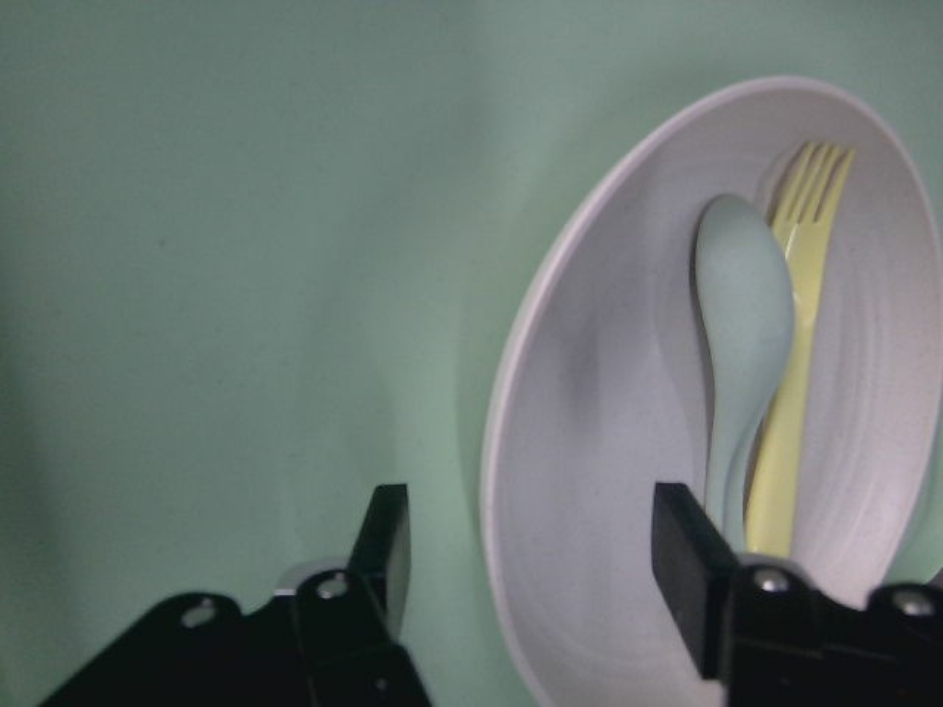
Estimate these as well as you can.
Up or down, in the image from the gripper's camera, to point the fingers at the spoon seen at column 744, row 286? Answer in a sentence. The gripper should go up.
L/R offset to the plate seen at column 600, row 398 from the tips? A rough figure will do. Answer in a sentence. I'd say 2 centimetres to the right.
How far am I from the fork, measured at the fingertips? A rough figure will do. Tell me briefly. 13 centimetres from the fingertips.
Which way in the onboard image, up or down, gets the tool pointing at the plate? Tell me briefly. Up in the wrist-cam view.
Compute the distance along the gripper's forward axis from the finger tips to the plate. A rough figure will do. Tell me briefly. 3 centimetres more.
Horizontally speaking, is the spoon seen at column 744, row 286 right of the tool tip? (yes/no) yes
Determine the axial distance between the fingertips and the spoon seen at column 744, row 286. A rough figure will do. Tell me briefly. 4 centimetres or so.
